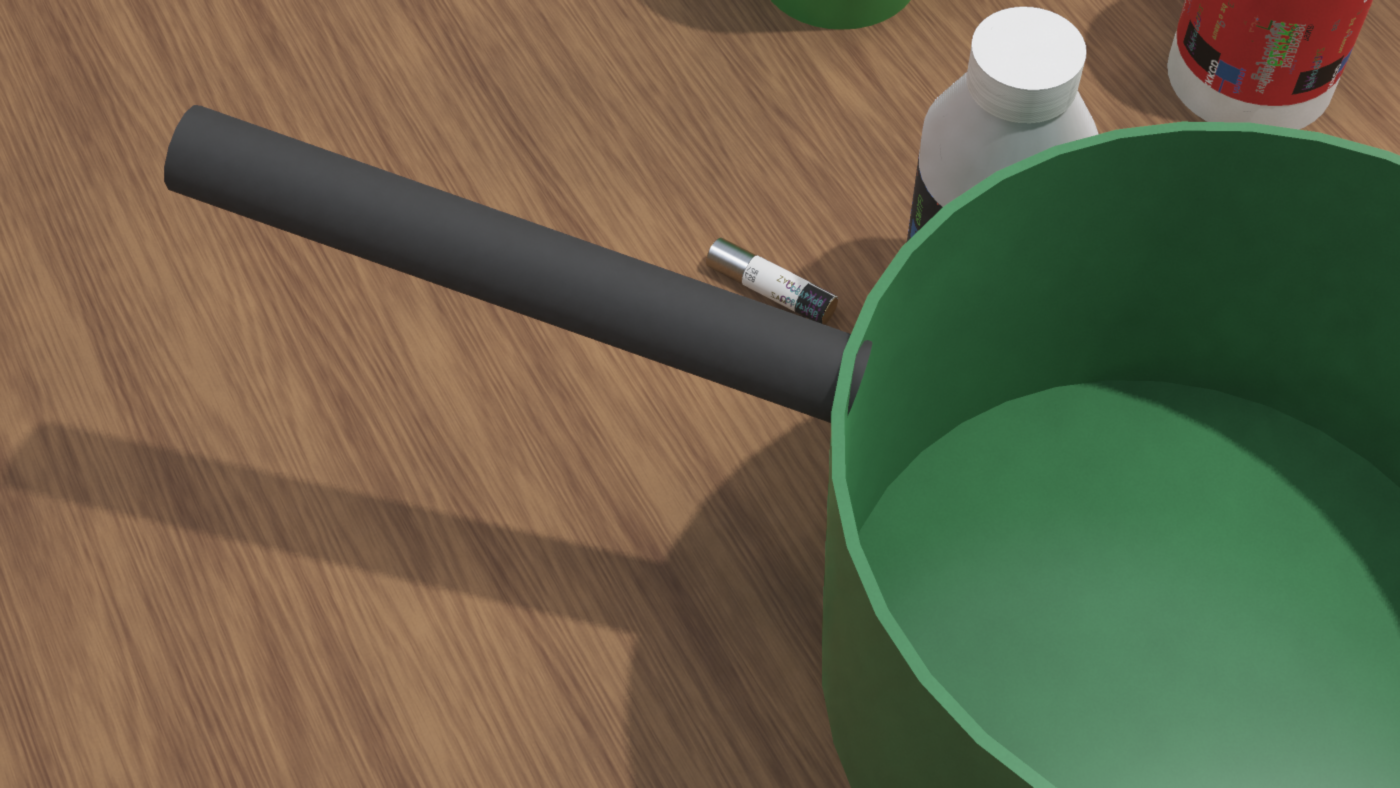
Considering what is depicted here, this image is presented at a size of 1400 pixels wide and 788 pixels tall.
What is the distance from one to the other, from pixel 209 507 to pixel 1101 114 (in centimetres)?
32.4

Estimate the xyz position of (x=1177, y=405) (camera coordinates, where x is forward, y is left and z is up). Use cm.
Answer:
(53.2, -14.6, -0.4)

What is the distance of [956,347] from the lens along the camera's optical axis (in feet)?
1.604

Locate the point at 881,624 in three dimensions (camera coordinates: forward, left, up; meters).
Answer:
(0.372, -0.039, -0.049)

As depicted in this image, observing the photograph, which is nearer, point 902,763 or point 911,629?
point 902,763

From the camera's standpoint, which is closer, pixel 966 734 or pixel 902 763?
pixel 966 734

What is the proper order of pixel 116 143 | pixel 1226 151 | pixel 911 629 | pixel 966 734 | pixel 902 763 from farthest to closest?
pixel 116 143 → pixel 911 629 → pixel 1226 151 → pixel 902 763 → pixel 966 734

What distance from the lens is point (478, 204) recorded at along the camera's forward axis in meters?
0.417

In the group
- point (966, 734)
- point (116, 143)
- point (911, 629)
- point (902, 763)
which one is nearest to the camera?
point (966, 734)

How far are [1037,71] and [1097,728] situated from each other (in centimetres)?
17.8

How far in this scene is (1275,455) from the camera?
522 millimetres

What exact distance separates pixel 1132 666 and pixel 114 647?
0.288 metres

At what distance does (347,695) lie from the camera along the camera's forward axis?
488mm

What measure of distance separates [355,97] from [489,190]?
66mm

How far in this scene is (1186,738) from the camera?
18.63 inches

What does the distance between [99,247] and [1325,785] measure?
412 millimetres

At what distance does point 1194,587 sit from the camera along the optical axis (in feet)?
1.634

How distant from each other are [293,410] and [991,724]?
0.760ft

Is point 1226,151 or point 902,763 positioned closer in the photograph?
point 902,763

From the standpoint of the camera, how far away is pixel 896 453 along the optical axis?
506mm

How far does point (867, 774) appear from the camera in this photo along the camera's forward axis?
1.456 ft

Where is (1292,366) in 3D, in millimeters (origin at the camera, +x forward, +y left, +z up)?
(513, -174, 8)

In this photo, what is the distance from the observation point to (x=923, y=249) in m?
0.430
